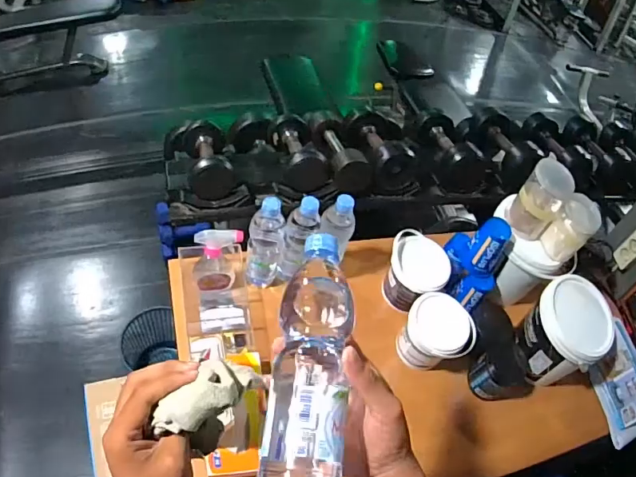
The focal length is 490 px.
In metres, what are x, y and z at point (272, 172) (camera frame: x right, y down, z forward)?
(-0.102, -0.152, 1.127)

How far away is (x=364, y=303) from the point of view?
3.670 feet

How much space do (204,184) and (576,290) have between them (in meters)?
0.83

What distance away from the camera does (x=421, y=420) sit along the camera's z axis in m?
0.94

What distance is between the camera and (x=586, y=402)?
102.2cm

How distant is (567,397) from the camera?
3.366 ft

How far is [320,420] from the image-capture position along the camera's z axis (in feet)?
1.17

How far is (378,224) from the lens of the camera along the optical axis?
6.530ft

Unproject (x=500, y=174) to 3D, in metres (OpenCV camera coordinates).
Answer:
(0.514, -0.186, 1.302)

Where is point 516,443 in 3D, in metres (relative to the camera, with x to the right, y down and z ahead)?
(0.461, 0.427, 0.960)

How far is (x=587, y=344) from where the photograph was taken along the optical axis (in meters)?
0.91

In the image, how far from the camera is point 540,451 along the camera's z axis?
96.4 cm

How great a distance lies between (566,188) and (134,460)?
898 mm

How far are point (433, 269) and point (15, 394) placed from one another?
151.8cm

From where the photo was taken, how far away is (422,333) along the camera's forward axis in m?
0.92
